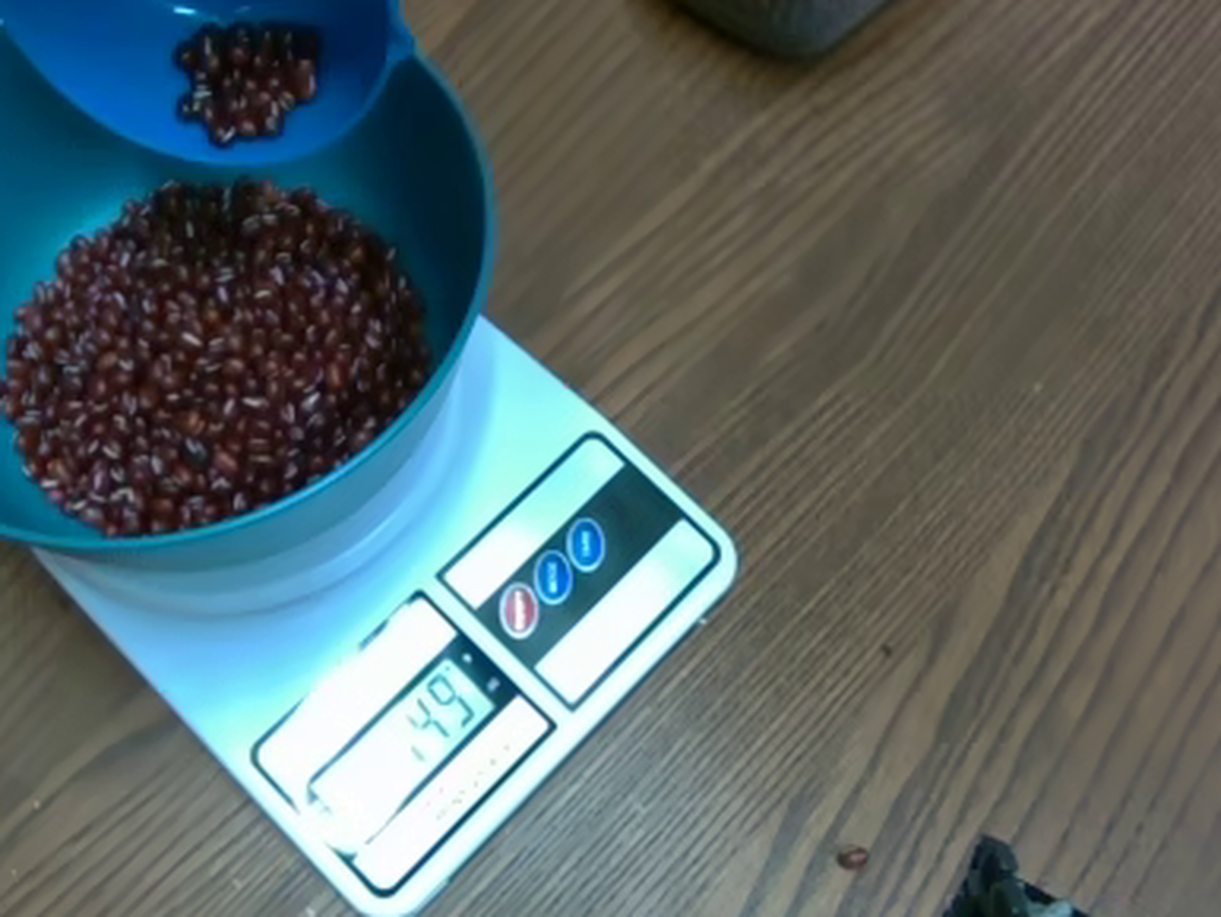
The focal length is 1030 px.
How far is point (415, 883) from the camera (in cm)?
27.7
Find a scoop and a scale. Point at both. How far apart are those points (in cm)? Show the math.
Scoop: pixel (99, 33), depth ≈ 27.7 cm
Scale: pixel (387, 665), depth ≈ 29.3 cm
Gap in the image plane ≈ 18.9 cm
Depth gap = 29.3 - 27.7 = 1.6 cm
Straight-line distance = sqrt(gap in the image plane^2 + depth gap^2) = sqrt(18.9^2 + 1.6^2) = 19.0 cm
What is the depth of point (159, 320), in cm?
28.7
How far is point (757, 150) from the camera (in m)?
0.379
